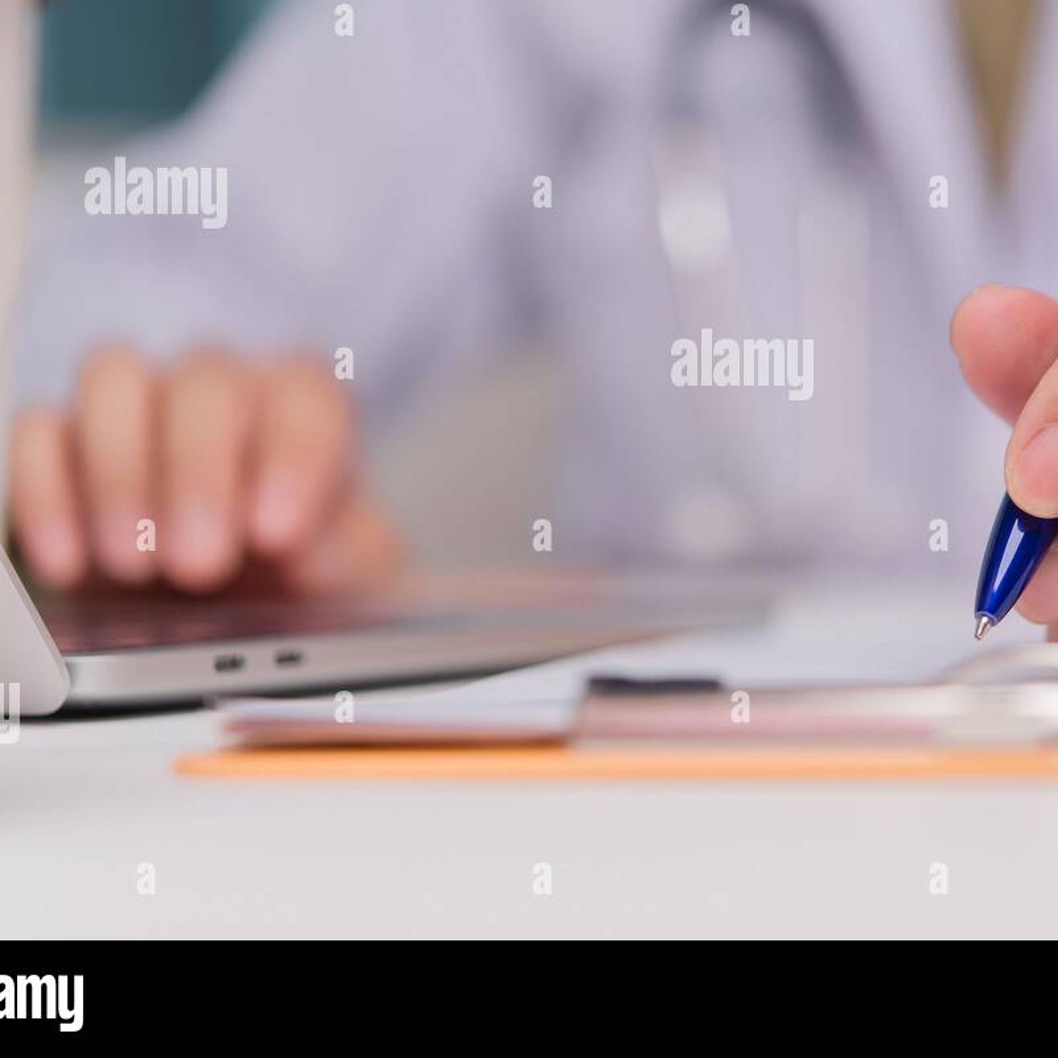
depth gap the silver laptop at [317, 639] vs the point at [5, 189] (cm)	12.9
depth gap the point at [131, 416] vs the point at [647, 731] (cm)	29.0
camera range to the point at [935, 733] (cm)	51.2
